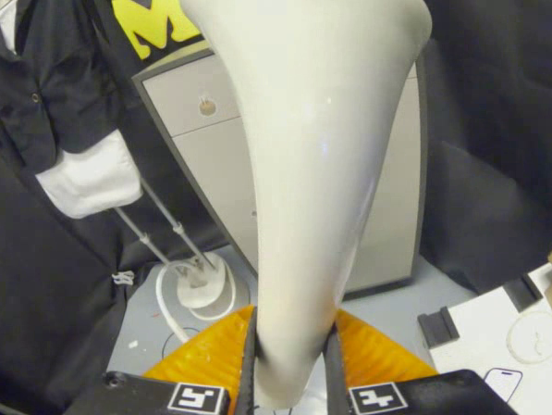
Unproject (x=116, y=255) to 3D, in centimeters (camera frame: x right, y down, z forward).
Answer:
(-93.4, 33.1, 154.0)

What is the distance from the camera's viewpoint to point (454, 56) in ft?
1.74

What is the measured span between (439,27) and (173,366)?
2.676 feet

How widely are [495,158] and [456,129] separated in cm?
14.8

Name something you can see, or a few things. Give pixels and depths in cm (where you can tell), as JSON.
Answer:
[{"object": "grey cabinet", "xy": [199, 120], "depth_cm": 50.5}, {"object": "black button-front shirt", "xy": [51, 69]}, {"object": "thin metal stand", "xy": [177, 230]}, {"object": "white box", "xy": [509, 352], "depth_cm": 39.4}]

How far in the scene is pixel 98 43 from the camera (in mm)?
468

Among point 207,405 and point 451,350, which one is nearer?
point 207,405

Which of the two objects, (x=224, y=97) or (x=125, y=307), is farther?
(x=125, y=307)

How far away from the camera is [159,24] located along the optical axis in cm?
77.4

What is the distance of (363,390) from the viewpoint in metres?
0.07

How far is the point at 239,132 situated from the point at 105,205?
0.42 m

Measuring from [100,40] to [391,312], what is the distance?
1239 millimetres

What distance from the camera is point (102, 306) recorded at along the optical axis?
137.6cm

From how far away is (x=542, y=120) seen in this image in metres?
0.38

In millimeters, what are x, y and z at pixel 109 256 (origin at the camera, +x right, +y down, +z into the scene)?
(-955, 332, 1496)

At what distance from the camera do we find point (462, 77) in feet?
1.79

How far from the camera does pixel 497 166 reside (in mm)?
578
